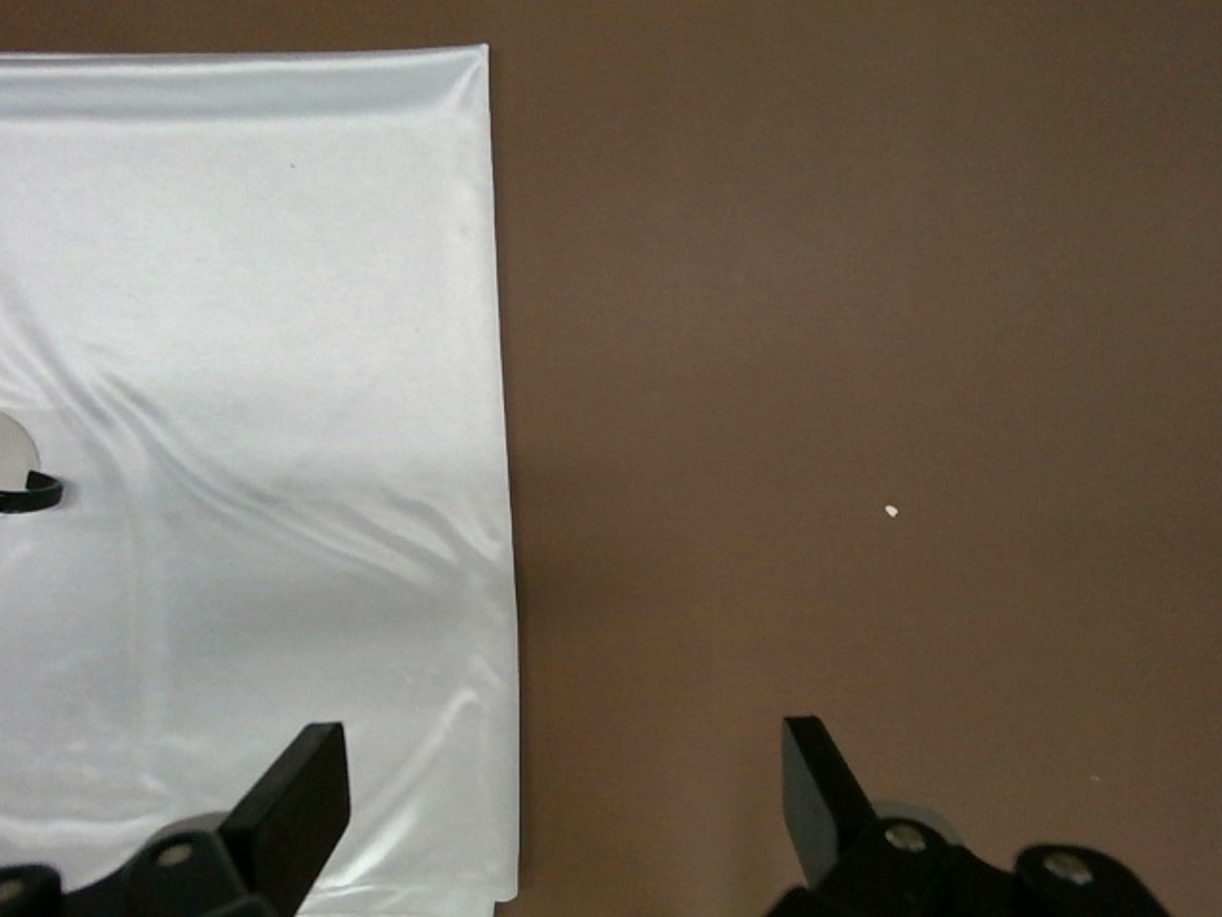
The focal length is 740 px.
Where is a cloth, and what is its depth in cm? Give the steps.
Location: (252, 339)
Endpoints: (65, 481), (506, 481)
Span in the image = 506 - 65 = 441 px
Actual span ≈ 34.6 cm
Depth = focal length * actual span / span in the image = 740 * 34.6 / 441 = 58.1 cm
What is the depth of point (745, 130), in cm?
54.5
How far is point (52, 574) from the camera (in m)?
0.584
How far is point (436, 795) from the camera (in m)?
0.611
